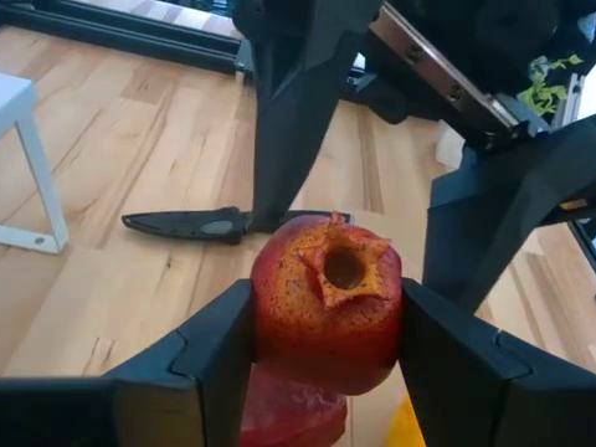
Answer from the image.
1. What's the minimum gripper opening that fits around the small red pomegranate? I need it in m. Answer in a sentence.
Side to side, the width of the small red pomegranate is about 0.034 m.
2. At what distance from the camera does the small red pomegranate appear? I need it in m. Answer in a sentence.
Looking through the camera, the small red pomegranate is about 0.097 m away.
